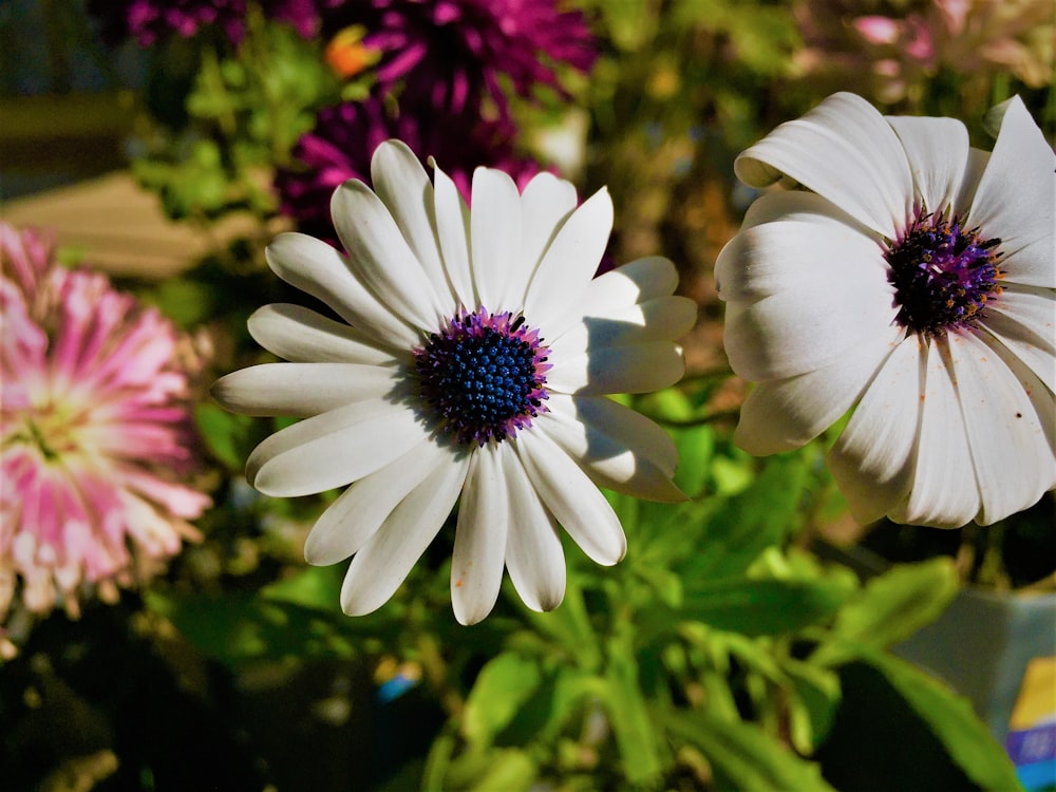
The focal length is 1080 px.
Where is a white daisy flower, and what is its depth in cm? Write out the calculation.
Position in the image: (463, 381)
Edges: (378, 605), (505, 174)
Apparent size = √((505 - 378)² + (605 - 174)²) = 449 px
Real size ≈ 5.6 cm
Distance = focal length · real size / apparent size = 1080 · 5.6 / 449 = 13.5 cm
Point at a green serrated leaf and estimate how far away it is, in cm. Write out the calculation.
Position in the image: (891, 608)
Edges: (812, 659), (955, 568)
Apparent size = √((955 - 812)² + (659 - 568)²) = 169 px
Real size ≈ 3.3 cm
Distance = focal length · real size / apparent size = 1080 · 3.3 / 169 = 21.1 cm
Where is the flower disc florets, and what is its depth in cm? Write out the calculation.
Position in the image: (484, 376)
Edges: (475, 442), (491, 314)
Apparent size = √((491 - 475)² + (442 - 314)²) = 129 px
Real size ≈ 1.7 cm
Distance = focal length · real size / apparent size = 1080 · 1.7 / 129 = 14.2 cm
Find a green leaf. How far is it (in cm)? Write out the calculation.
Position in the image: (764, 604)
Edges: (677, 613), (846, 600)
Apparent size = √((846 - 677)² + (613 - 600)²) = 169 px
Real size ≈ 2.9 cm
Distance = focal length · real size / apparent size = 1080 · 2.9 / 169 = 18.5 cm
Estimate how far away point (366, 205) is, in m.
0.128
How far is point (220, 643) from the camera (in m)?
0.188
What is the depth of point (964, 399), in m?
0.131
